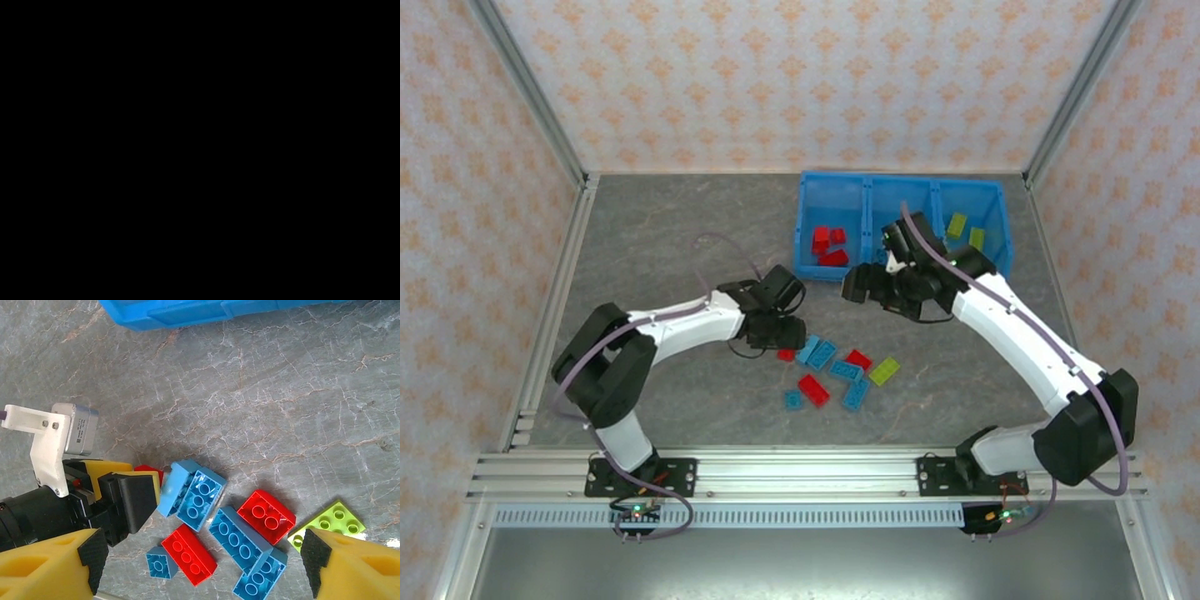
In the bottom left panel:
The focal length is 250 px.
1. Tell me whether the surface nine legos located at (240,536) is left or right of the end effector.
Right
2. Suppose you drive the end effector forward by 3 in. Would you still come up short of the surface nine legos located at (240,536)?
Yes
